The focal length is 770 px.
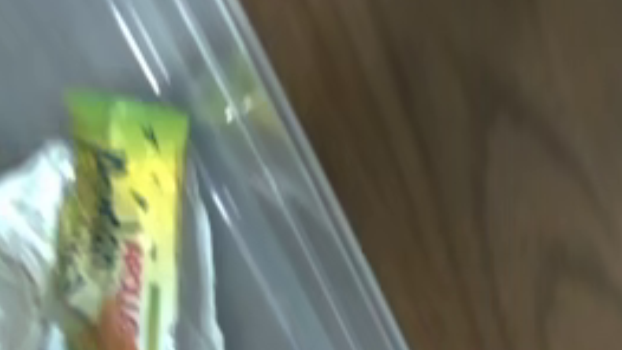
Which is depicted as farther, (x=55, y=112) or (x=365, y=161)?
(x=365, y=161)

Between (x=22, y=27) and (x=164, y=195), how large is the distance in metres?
0.081

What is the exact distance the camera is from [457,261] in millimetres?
352

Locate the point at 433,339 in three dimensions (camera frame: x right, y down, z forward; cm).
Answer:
(5.5, 7.4, 34.7)

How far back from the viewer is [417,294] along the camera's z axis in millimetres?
344

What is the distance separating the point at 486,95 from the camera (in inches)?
14.02

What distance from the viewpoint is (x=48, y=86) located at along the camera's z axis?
282 mm

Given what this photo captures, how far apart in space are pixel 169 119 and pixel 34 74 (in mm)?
54

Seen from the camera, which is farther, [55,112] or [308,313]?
[308,313]

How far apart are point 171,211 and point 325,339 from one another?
9.4 centimetres

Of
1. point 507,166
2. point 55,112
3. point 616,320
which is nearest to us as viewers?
point 55,112

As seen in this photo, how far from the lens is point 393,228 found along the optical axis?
0.340 m

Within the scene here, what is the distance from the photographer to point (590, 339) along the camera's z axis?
0.379 metres

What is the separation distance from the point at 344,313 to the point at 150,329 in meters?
0.095

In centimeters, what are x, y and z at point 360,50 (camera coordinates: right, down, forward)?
(2.1, -5.3, 33.3)

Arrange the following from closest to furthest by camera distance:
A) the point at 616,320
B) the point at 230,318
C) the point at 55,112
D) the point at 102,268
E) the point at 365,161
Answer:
the point at 102,268, the point at 55,112, the point at 230,318, the point at 365,161, the point at 616,320

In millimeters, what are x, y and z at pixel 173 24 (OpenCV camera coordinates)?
(-53, -58, 299)

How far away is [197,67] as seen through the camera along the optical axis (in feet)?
0.994

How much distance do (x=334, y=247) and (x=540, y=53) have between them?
0.454 ft

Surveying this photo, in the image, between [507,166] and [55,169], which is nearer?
[55,169]

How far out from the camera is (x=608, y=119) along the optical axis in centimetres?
38.1

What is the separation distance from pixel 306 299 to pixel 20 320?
116mm

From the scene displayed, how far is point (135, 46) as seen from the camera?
29.4 cm
